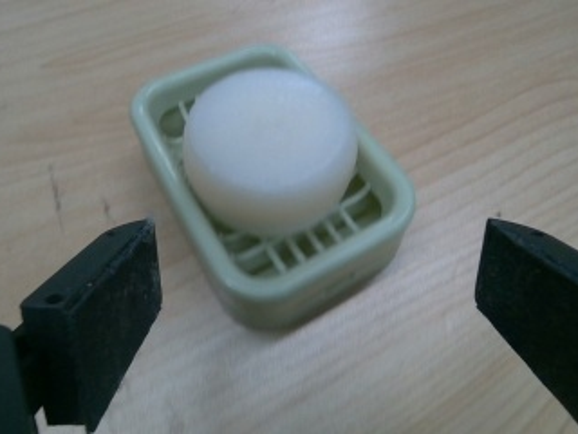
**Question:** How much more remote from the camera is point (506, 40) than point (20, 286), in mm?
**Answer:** 92 millimetres

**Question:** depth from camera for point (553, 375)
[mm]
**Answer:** 76 millimetres

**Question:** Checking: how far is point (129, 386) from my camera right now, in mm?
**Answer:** 144 millimetres

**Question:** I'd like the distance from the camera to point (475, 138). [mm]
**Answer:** 211 millimetres

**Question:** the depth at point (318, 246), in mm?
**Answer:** 152 millimetres

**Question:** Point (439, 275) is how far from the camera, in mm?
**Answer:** 170 millimetres

